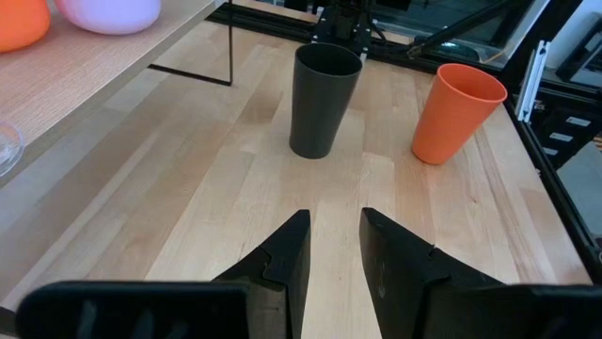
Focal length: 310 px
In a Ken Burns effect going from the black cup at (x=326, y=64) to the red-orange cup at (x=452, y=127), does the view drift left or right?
right
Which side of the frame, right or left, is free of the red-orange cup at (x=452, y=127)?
left
